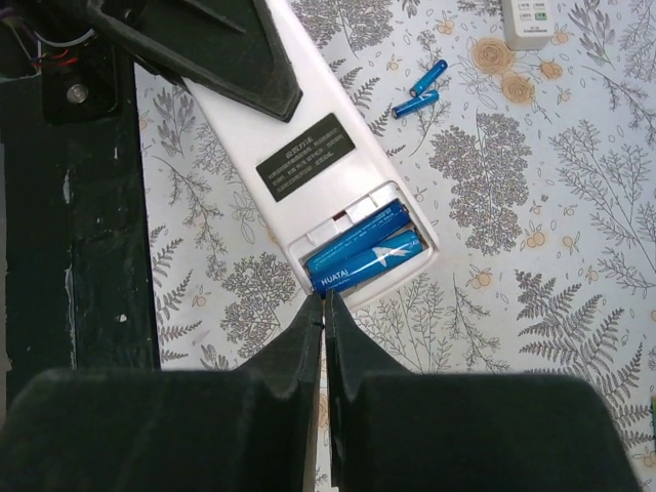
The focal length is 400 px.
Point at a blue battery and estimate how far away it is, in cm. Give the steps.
Location: (400, 248)
Edges: (314, 289), (419, 239)
Size in pixels = sqrt((419 - 314)^2 + (289 - 239)^2) = 116 px
True size ≈ 4.2 cm
Depth = focal length * true size / size in pixels = 400 * 4.2 / 116 = 14.5 cm
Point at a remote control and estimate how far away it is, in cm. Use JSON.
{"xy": [527, 17], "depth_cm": 36.1}
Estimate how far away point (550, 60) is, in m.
0.37
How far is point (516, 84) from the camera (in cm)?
36.7
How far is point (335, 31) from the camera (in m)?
0.38
